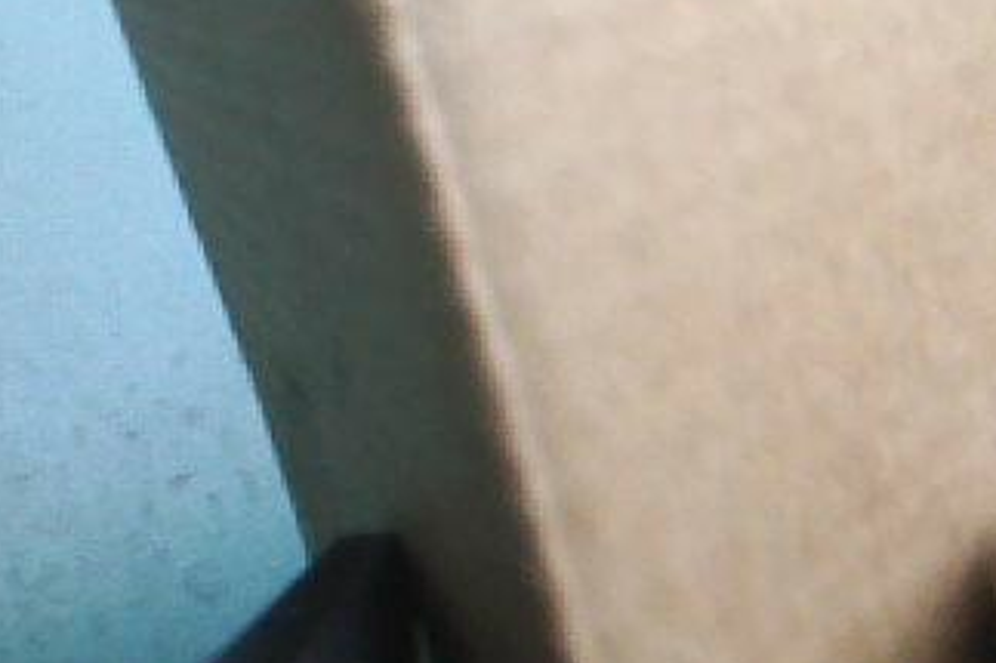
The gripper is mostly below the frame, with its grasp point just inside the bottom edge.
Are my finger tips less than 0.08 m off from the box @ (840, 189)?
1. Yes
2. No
1.
